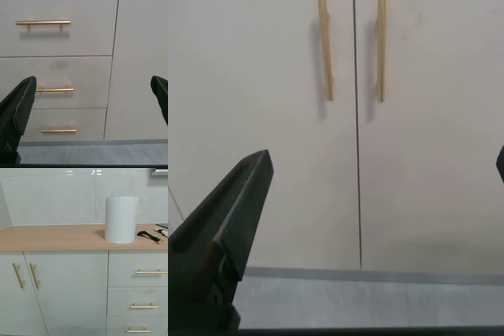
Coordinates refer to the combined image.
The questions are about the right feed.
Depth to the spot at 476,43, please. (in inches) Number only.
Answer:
17.1
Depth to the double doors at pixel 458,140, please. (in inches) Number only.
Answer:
20.6
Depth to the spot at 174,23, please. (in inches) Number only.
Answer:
18.9
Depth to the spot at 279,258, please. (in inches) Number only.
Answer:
29.7
